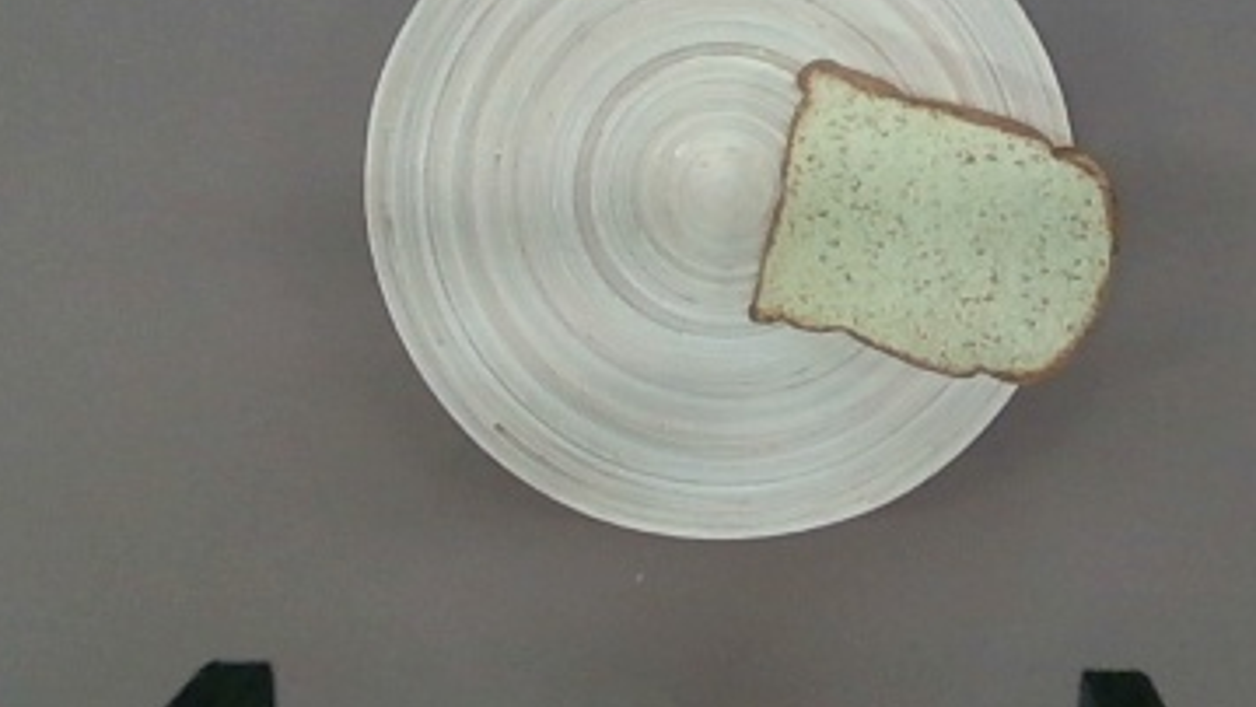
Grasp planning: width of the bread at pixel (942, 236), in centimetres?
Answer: 13.8 centimetres
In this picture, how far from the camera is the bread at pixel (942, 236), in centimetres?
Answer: 55.8 centimetres
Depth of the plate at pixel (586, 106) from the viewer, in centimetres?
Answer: 58.4 centimetres
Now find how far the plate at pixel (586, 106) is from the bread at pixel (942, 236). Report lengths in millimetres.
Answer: 162 millimetres
